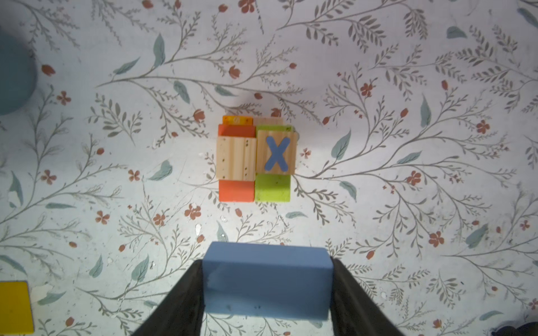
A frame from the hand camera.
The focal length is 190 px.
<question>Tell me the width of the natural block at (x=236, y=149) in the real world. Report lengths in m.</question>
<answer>Best guess: 0.028 meters.</answer>
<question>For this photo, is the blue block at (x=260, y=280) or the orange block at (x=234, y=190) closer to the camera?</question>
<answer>Closer: the blue block</answer>
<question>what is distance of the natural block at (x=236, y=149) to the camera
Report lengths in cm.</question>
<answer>I'd say 13.6 centimeters.</answer>
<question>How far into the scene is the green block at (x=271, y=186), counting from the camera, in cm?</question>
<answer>Roughly 15.6 centimeters from the viewpoint.</answer>
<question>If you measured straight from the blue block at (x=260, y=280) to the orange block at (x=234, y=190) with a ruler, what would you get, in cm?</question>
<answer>It comes to 7.9 centimeters.</answer>
